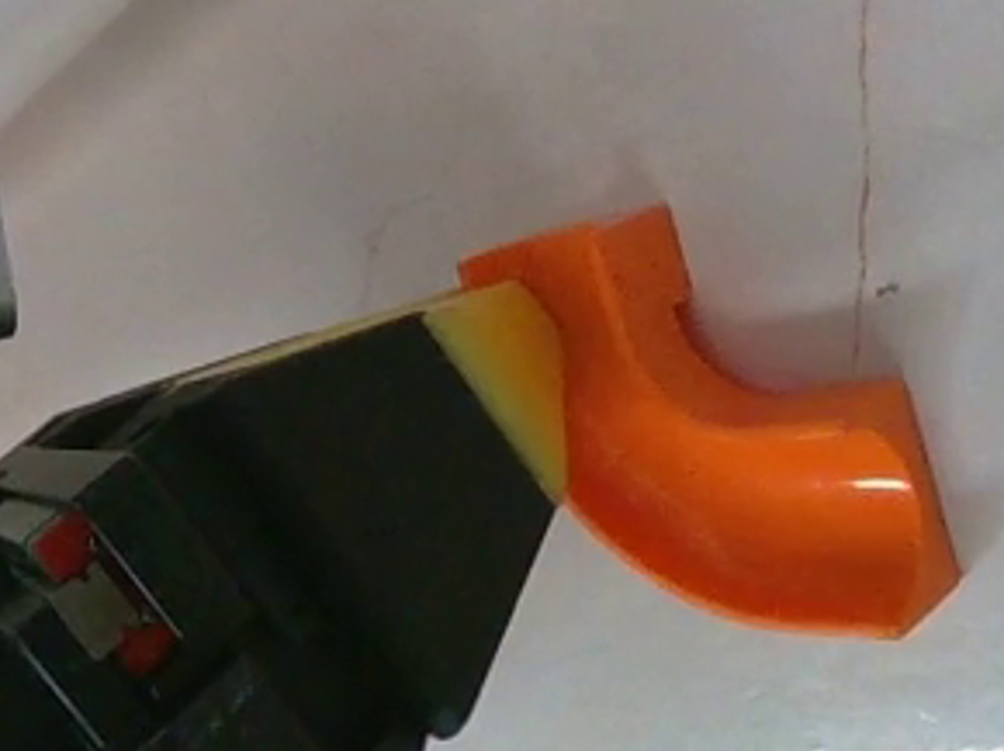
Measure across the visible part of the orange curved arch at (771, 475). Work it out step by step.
Physical size ≈ 9.0 cm
Endpoints: (469, 259), (942, 598)
Size in the image = √((942 − 469)² + (598 − 259)²) = 582 px
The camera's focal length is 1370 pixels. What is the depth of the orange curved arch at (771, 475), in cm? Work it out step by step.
Distance from the camera = focal length × physical size / size in the image = 1370 × 9.0 / 582 = 21.2 cm
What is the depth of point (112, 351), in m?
0.353
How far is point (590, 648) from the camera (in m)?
0.252
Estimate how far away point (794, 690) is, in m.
0.220
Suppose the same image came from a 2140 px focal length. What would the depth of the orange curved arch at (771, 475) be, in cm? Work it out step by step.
Distance from the camera = focal length × physical size / size in the image = 2140 × 9.0 / 582 = 33.1 cm
